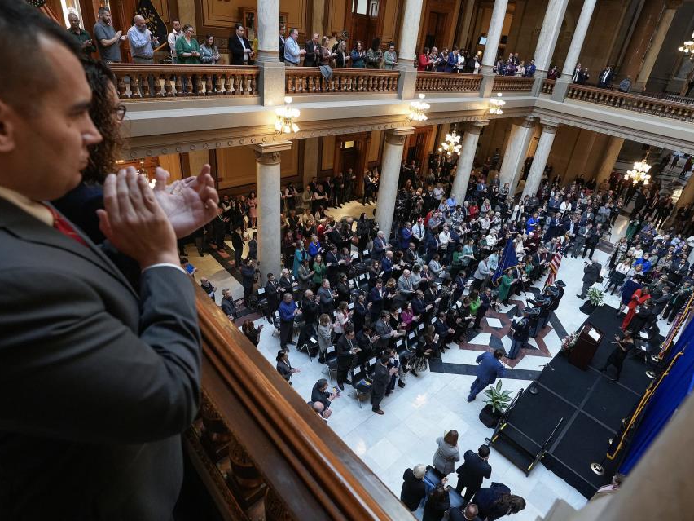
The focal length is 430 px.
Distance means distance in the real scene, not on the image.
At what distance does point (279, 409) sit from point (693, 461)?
0.98m

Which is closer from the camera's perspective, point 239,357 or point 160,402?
point 160,402

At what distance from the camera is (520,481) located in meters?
7.01

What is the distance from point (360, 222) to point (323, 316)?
17.2 ft

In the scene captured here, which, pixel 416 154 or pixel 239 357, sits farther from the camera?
pixel 416 154

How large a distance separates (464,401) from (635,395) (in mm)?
3591

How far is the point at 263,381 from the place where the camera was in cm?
135

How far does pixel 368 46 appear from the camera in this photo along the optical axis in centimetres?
1718

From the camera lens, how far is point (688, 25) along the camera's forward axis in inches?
904

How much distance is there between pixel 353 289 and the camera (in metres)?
10.4

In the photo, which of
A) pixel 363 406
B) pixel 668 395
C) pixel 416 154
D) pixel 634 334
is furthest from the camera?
pixel 416 154

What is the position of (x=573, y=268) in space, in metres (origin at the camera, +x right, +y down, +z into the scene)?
(7.39, 0.27, 14.15)

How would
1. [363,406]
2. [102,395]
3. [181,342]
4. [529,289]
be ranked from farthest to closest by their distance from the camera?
[529,289] → [363,406] → [181,342] → [102,395]

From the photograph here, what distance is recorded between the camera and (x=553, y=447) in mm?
7425

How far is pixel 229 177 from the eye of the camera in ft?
47.6

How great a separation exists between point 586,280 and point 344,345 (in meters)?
8.23

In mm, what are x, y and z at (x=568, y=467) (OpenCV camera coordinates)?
(3647, 3418, 7163)

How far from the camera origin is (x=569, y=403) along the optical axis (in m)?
8.42

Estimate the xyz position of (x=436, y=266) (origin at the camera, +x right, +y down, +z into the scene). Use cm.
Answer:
(228, 15, 1100)

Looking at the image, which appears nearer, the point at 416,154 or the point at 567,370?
the point at 567,370

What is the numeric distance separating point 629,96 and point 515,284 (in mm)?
9071

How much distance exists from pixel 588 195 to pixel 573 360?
11.0 meters

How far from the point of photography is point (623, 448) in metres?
7.37
